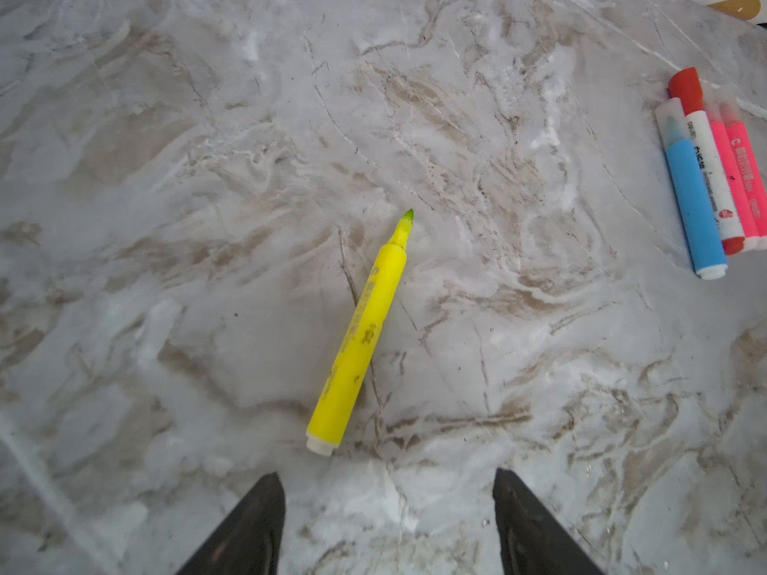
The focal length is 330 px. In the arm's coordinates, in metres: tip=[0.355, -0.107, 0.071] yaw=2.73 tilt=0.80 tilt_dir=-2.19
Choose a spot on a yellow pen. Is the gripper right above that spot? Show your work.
Yellow pen: pixel (360, 334)
Where the gripper would land: (360, 469)
Offset right in the image ~ -0.004 m
Offset up in the image ~ 0.056 m
Image right, in the arm's axes = (cos(yaw), sin(yaw)) = (cos(2.73), sin(2.73)) = (-0.916, 0.400)
Image up, in the arm's axes = (-sin(yaw), cos(yaw)) = (-0.400, -0.916)
Move = offset right * image right + offset up * image up = -0.004 * (-0.916, 0.400) + 0.056 * (-0.400, -0.916) = (-0.019, -0.053) m
Target = tip + move = (0.355, -0.107) + (-0.019, -0.053) = (0.336, -0.160) m
Length of the move = sqrt((-0.019)**2 + (-0.053)**2) = 0.056 m
Lined up (within 0.02 m)? 0.056 >= 0.02, so no
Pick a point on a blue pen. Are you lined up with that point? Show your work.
Blue pen: pixel (691, 202)
Where the gripper would land: (360, 469)
Offset right in the image ~ 0.228 m
Offset up in the image ~ 0.155 m
Image right, in the arm's axes = (cos(yaw), sin(yaw)) = (cos(2.73), sin(2.73)) = (-0.916, 0.400)
Image up, in the arm's axes = (-sin(yaw), cos(yaw)) = (-0.400, -0.916)
Move = offset right * image right + offset up * image up = 0.228 * (-0.916, 0.400) + 0.155 * (-0.400, -0.916) = (-0.271, -0.051) m
Target = tip + move = (0.355, -0.107) + (-0.271, -0.051) = (0.084, -0.158) m
Length of the move = sqrt((-0.271)**2 + (-0.051)**2) = 0.276 m
Lined up (within 0.02 m)? 0.276 >= 0.02, so no
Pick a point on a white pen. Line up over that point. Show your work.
White pen: pixel (712, 172)
Where the gripper would land: (360, 469)
Offset right in the image ~ 0.248 m
Offset up in the image ~ 0.178 m
Image right, in the arm's axes = (cos(yaw), sin(yaw)) = (cos(2.73), sin(2.73)) = (-0.916, 0.400)
Image up, in the arm's axes = (-sin(yaw), cos(yaw)) = (-0.400, -0.916)
Move = offset right * image right + offset up * image up = 0.248 * (-0.916, 0.400) + 0.178 * (-0.400, -0.916) = (-0.298, -0.064) m
Target = tip + move = (0.355, -0.107) + (-0.298, -0.064) = (0.057, -0.171) m
Length of the move = sqrt((-0.298)**2 + (-0.064)**2) = 0.305 m
Lined up to begin with (within 0.02 m)? 0.305 >= 0.02, so no
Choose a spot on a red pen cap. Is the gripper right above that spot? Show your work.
Red pen cap: pixel (686, 88)
Where the gripper would land: (360, 469)
Offset right in the image ~ 0.245 m
Offset up in the image ~ 0.249 m
Image right, in the arm's axes = (cos(yaw), sin(yaw)) = (cos(2.73), sin(2.73)) = (-0.916, 0.400)
Image up, in the arm's axes = (-sin(yaw), cos(yaw)) = (-0.400, -0.916)
Move = offset right * image right + offset up * image up = 0.245 * (-0.916, 0.400) + 0.249 * (-0.400, -0.916) = (-0.324, -0.130) m
Target = tip + move = (0.355, -0.107) + (-0.324, -0.130) = (0.031, -0.237) m
Length of the move = sqrt((-0.324)**2 + (-0.130)**2) = 0.349 m
Lined up (within 0.02 m)? 0.349 >= 0.02, so no
